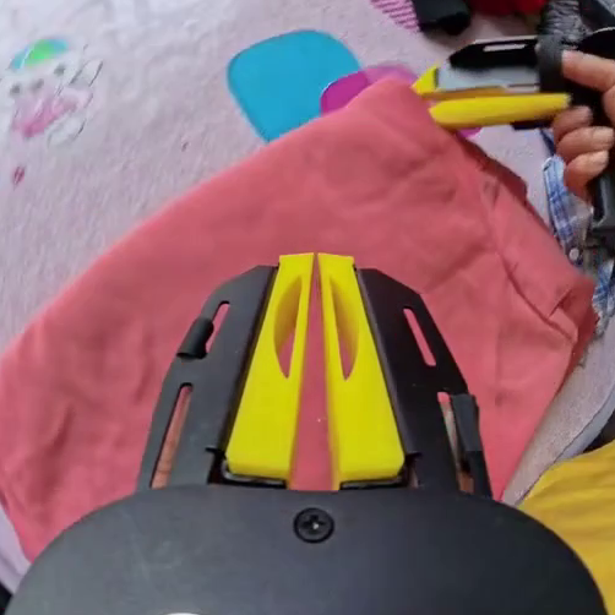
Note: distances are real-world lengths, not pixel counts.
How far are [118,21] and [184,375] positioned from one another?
40.2cm

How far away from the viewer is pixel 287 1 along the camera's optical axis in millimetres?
287

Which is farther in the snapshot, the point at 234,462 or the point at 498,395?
the point at 498,395

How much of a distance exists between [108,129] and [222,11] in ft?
0.59

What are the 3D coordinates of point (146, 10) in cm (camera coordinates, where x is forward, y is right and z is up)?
(25.7, -17.8, 31.6)

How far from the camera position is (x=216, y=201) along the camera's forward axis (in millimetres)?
244

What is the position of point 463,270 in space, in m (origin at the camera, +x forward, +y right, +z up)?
(0.277, 0.134, 0.030)

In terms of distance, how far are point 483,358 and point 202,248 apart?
0.841ft

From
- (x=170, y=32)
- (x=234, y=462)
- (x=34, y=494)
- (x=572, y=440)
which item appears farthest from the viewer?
(x=572, y=440)

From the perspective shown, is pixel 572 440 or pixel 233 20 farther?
pixel 572 440

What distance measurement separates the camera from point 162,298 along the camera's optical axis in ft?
0.79

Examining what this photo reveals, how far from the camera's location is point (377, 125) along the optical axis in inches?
10.03

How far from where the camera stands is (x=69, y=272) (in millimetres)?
254

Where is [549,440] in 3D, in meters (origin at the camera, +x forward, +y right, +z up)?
(0.358, 0.303, -0.177)

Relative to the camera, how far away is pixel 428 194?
265 millimetres

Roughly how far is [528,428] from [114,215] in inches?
16.92

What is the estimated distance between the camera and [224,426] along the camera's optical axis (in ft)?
0.23

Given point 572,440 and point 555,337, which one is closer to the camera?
point 555,337

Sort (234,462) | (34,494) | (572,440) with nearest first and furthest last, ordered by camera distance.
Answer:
(234,462), (34,494), (572,440)

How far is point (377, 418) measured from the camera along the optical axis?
0.244 feet

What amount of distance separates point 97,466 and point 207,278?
0.582 ft

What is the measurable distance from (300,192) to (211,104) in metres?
0.13

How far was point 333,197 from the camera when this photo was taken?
0.26 metres
